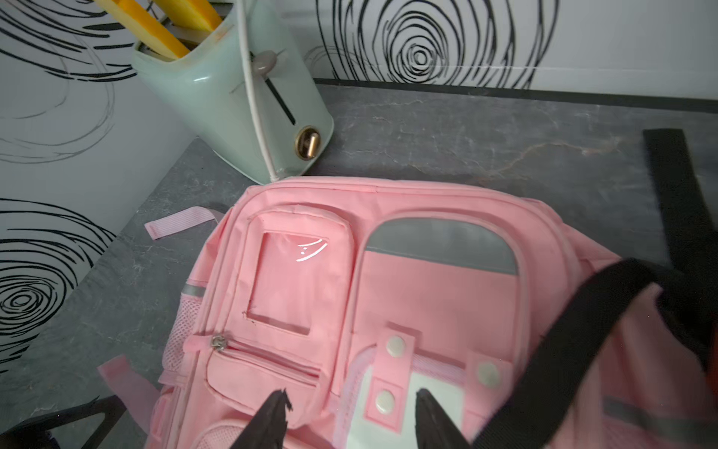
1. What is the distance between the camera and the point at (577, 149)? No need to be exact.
Roughly 24cm from the viewpoint.
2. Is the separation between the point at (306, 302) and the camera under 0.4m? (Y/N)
Y
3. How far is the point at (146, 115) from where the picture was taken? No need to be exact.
Roughly 46cm.
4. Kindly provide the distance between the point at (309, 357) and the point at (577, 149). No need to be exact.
It comes to 31cm.
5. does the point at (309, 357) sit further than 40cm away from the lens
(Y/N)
N
